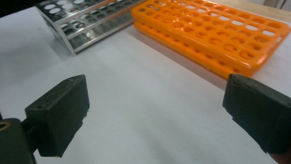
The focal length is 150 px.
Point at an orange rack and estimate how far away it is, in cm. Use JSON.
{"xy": [219, 37], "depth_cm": 21.7}
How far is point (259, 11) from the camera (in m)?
0.382
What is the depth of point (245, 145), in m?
0.169
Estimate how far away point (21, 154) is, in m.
0.047
